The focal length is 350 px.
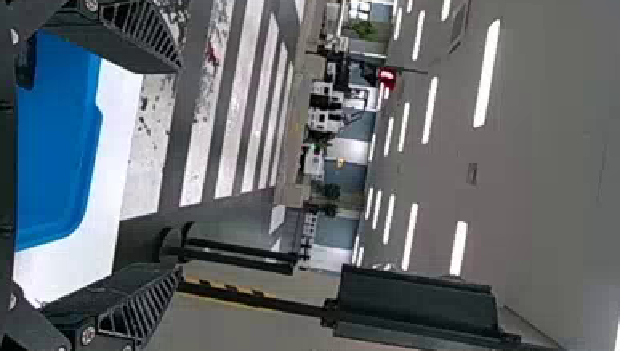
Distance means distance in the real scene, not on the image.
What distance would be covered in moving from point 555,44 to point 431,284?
8.266 ft

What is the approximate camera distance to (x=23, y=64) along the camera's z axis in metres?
0.28

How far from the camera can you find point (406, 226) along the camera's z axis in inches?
264.11

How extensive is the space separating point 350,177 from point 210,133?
9879mm

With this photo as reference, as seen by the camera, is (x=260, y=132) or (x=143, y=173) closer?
(x=143, y=173)

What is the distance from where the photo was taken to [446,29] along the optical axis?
244.09 inches

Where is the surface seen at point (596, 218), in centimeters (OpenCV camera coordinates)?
(176.7, 26.7, 213.2)

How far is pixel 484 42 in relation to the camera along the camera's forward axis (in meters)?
4.38

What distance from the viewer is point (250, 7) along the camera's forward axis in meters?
3.24

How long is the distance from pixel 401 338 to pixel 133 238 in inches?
59.24

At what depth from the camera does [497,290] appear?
3145 millimetres

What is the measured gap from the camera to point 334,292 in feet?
8.53

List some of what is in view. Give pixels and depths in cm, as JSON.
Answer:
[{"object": "duller grey ceiling", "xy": [559, 153], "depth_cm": 257.5}]

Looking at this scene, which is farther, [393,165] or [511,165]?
[393,165]

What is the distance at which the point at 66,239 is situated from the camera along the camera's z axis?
0.41 m

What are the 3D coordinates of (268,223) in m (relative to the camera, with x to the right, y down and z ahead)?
(-0.761, 0.876, 6.352)

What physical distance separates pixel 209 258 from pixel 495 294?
257.7 centimetres

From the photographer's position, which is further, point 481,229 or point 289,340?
point 481,229
